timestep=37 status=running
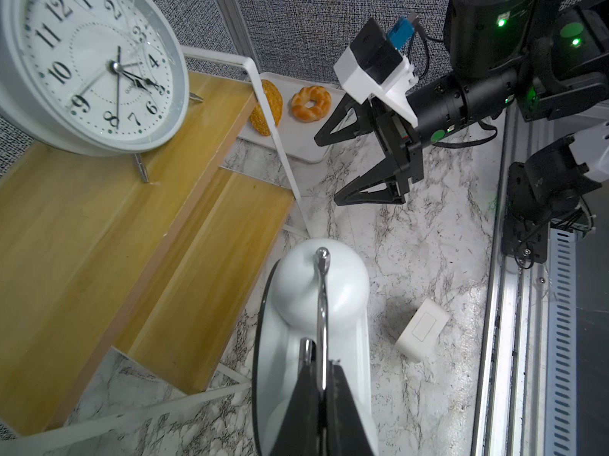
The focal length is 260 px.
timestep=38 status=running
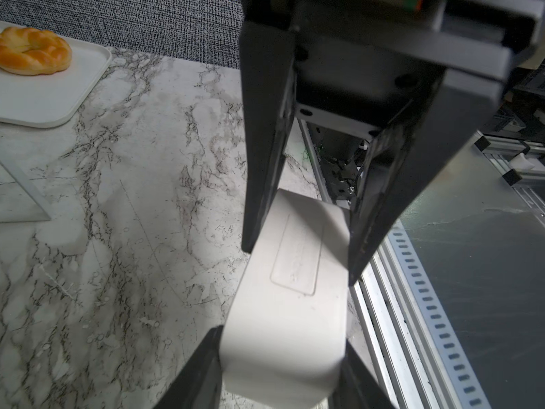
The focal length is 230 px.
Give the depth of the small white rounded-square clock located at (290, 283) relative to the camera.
Looking through the camera, the small white rounded-square clock located at (290, 283) is about 7.5 cm away.

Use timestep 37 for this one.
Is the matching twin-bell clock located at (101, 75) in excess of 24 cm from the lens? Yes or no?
No

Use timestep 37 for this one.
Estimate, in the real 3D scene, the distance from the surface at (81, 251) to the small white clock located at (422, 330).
Between the surface at (81, 251) and the small white clock located at (422, 330), the distance is 39.5 cm.

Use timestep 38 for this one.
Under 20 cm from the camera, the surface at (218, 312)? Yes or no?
No

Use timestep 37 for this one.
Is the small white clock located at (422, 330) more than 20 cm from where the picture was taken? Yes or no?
Yes

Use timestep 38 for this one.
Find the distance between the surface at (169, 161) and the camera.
The range from the camera to the surface at (169, 161) is 33.3 cm.

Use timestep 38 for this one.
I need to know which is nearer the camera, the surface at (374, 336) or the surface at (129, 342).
In the comparison between the surface at (374, 336) and the surface at (129, 342), the closer to the camera is the surface at (129, 342).

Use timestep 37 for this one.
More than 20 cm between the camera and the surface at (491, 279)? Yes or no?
Yes

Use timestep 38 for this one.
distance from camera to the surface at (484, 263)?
The depth of the surface at (484, 263) is 38.7 cm.

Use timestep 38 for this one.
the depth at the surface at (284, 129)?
Along the camera's viewing axis, the surface at (284, 129) is 10.3 cm out.

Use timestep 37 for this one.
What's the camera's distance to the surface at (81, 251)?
In camera coordinates, the surface at (81, 251) has a depth of 20.4 cm.

